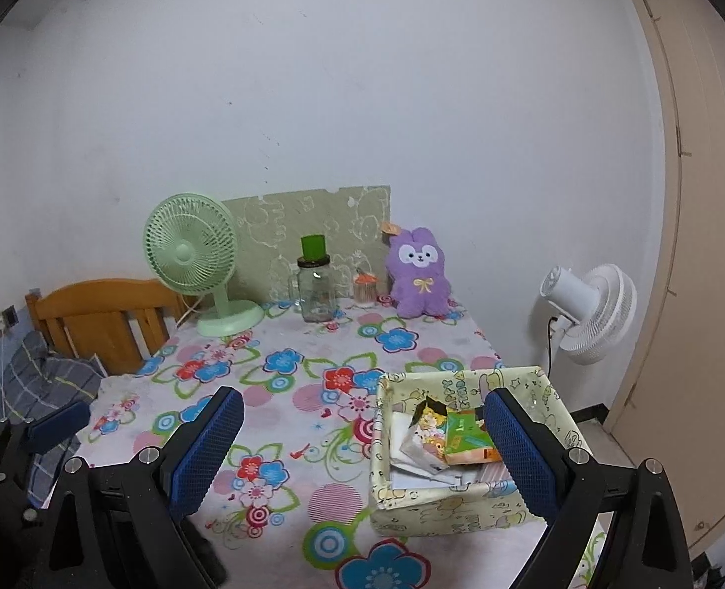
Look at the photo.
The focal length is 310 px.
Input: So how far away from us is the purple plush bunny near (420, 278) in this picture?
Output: 67.5 cm
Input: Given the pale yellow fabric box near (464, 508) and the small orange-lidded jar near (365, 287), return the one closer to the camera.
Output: the pale yellow fabric box
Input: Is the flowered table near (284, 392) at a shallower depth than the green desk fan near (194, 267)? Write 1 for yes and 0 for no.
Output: 1
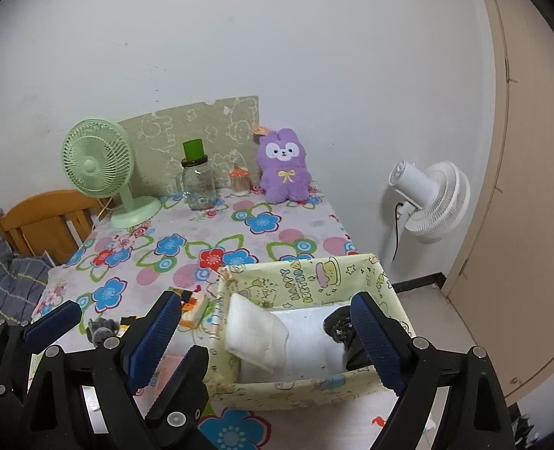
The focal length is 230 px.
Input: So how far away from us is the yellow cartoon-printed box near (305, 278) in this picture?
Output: 29.3 cm
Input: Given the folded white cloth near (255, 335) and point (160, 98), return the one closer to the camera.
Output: the folded white cloth near (255, 335)
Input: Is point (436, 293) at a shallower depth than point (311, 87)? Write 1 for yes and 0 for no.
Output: 0
